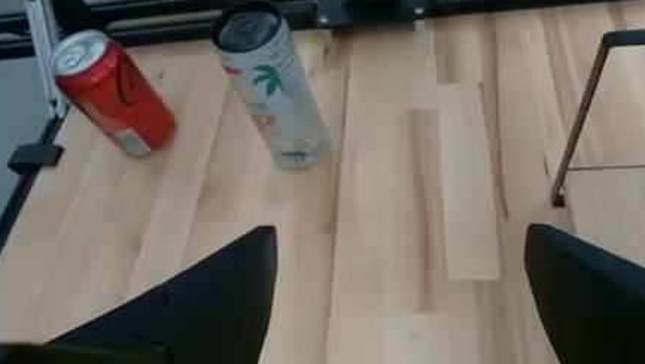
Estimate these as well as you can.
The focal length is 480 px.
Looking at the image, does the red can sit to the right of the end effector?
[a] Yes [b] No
b
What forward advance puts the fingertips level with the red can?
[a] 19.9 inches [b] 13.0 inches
b
